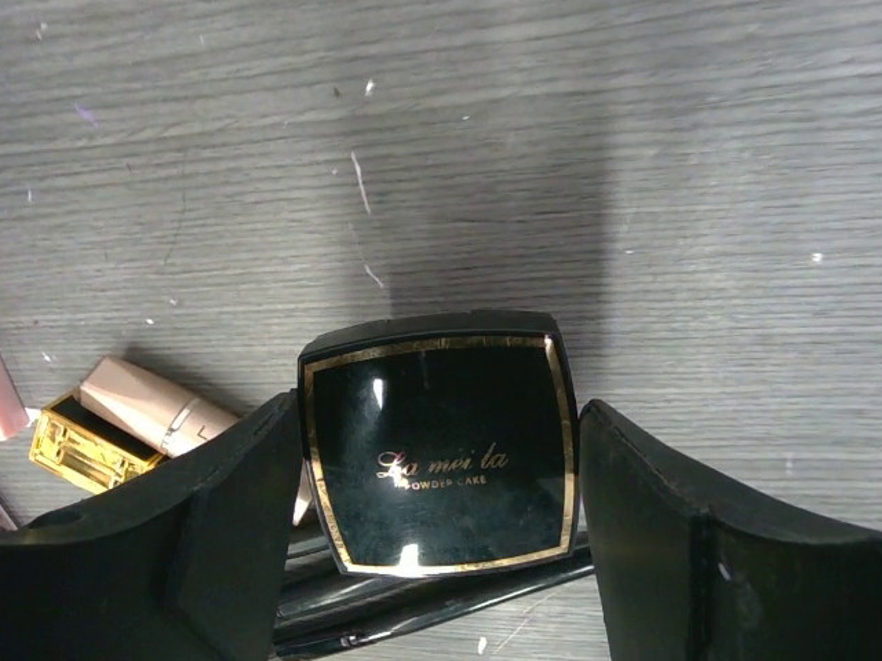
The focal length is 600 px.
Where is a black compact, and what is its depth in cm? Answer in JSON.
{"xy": [436, 393], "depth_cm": 13.2}
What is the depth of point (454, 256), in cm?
16.9
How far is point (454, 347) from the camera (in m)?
0.13
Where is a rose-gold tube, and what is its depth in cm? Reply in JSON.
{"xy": [128, 395], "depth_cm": 18.3}
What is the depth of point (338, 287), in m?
0.18
